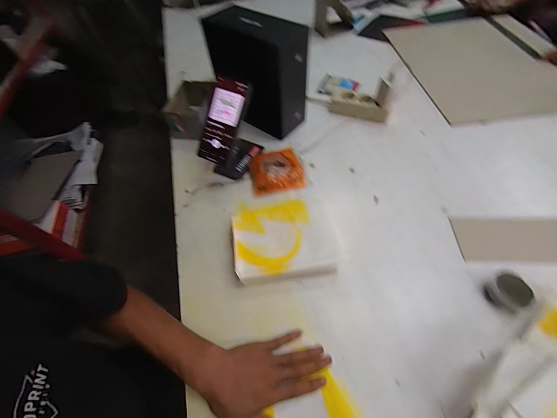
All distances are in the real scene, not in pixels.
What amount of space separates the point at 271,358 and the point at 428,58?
95.1cm

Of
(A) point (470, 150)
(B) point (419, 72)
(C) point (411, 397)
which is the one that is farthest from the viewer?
(B) point (419, 72)

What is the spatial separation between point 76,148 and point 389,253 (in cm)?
187.9

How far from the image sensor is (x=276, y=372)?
37.5 cm

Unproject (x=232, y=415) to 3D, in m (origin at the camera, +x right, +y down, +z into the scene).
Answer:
(-0.061, 0.273, 0.340)

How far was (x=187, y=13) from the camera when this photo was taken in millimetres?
1250

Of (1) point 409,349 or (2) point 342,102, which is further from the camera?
(2) point 342,102

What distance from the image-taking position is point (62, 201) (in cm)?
129.2

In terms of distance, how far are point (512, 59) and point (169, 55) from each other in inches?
45.58

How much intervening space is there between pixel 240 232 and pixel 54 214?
129.0cm

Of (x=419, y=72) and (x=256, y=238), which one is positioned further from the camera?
(x=419, y=72)

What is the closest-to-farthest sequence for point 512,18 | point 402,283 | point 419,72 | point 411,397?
point 411,397
point 402,283
point 419,72
point 512,18

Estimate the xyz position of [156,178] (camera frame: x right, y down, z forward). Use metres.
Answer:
(-0.751, -0.185, 1.570)

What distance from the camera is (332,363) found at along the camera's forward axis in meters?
0.385

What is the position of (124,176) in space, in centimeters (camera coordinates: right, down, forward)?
(-89.7, -18.7, 149.2)

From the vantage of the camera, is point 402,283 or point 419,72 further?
point 419,72

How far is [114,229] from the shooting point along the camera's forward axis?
1.461 metres

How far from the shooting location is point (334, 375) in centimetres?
37.9

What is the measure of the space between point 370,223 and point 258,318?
0.289 meters

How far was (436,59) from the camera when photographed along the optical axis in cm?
81.6

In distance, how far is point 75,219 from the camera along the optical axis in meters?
1.367

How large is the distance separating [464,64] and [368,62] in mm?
301

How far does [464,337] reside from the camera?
1.313ft
